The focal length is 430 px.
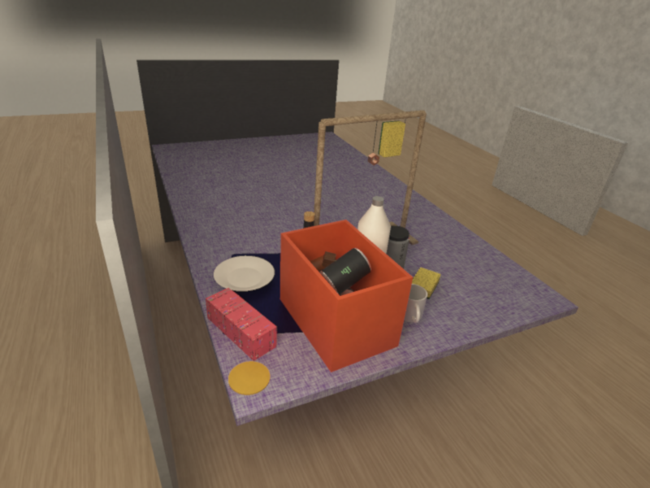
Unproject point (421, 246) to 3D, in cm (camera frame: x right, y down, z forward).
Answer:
(34.6, 1.0, 153.2)

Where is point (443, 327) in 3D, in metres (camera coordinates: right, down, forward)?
(0.326, 0.229, 1.174)

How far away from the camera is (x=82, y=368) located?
171.8cm

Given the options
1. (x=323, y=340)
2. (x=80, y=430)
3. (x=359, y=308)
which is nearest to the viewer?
(x=359, y=308)

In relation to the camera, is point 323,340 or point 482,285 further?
point 482,285

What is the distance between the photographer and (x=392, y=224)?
1.636 meters

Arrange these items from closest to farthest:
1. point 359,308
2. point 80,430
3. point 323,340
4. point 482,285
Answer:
1. point 359,308
2. point 323,340
3. point 482,285
4. point 80,430

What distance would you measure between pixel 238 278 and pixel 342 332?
1.516 ft

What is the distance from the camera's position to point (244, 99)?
2.319 metres

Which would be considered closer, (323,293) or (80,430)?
(323,293)

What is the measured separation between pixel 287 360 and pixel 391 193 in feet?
3.538

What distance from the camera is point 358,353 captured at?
1027 mm

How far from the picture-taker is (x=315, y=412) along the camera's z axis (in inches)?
63.50

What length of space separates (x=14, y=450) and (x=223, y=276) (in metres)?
0.942

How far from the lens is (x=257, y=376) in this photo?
3.224 feet

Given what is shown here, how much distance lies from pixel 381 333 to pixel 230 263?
55.4cm

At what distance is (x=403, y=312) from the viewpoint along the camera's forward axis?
1034mm

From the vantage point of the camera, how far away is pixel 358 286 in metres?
1.198

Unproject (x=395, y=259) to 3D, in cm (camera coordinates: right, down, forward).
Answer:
(21.9, 4.7, 132.5)

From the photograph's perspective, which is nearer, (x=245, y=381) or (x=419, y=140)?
(x=245, y=381)

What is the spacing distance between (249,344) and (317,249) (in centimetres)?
32.8

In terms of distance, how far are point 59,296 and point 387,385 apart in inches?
63.79

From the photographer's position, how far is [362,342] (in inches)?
39.92
